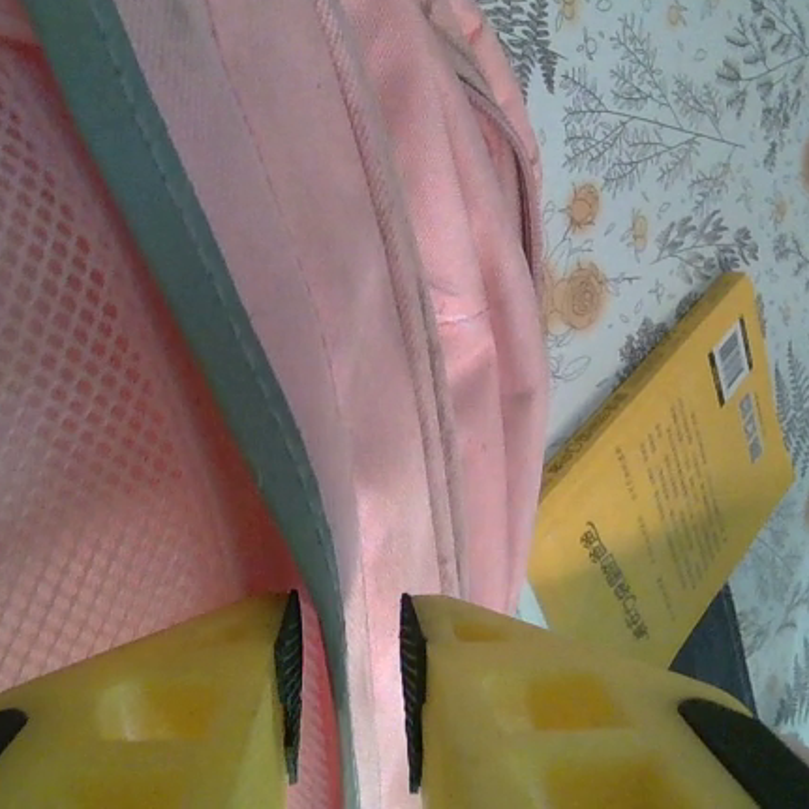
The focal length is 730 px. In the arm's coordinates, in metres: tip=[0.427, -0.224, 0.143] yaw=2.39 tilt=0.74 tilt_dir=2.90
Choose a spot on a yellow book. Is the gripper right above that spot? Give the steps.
Yellow book: at (659, 494)
Spot straight below the gripper: (313, 604)
Offset right in the picture ≈ 0.272 m
Offset up in the picture ≈ -0.064 m, ignoring height (the point only appears above the landing spot because of the viewpoint)
Picture right, in the arm's axes = (cos(yaw), sin(yaw)) = (cos(2.39), sin(2.39)) = (-0.731, 0.683)
Picture up, in the arm's axes = (-sin(yaw), cos(yaw)) = (-0.683, -0.731)
Move = offset right × picture right + offset up × picture up = 0.272 × (-0.731, 0.683) + (-0.064) × (-0.683, -0.731) = (-0.155, 0.233) m
Goal = tip + move = (0.427, -0.224) + (-0.155, 0.233) = (0.272, 0.009) m
Length of the move = √((-0.155)² + 0.233²) = 0.280 m
Lined up (within 0.02 m)? 0.280 ≥ 0.02, so no
